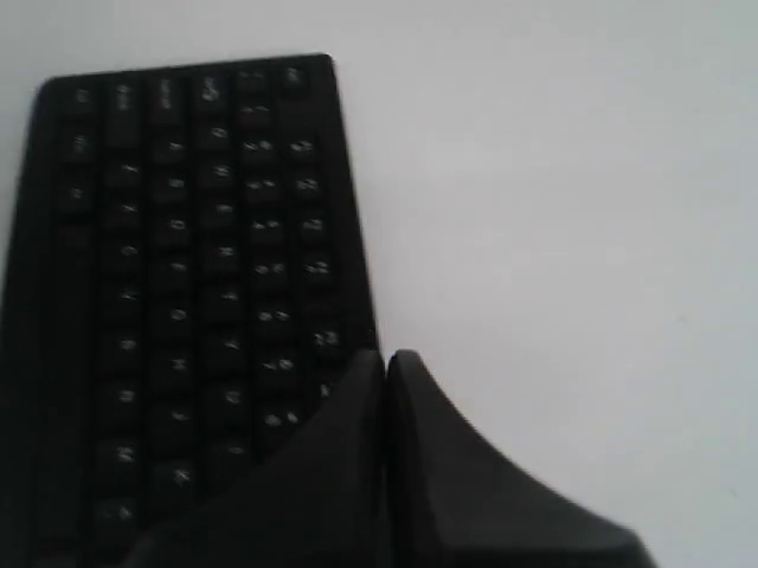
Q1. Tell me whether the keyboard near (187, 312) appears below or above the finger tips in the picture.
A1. Above.

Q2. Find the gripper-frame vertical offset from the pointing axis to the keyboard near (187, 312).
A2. Down 2.3 cm.

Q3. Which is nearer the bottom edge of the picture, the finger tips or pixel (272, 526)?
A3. Pixel (272, 526).

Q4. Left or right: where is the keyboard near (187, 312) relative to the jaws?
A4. Left.

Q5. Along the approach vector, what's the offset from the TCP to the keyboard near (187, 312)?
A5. 10.1 cm.

